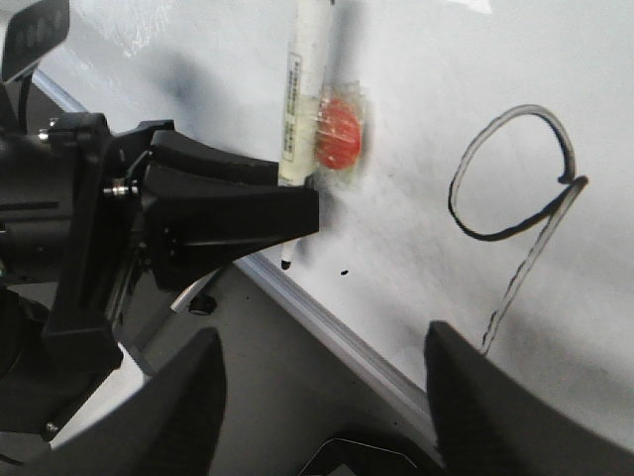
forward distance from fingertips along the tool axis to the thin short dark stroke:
2.2 inches
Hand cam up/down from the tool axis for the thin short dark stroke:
up
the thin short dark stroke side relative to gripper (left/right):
right
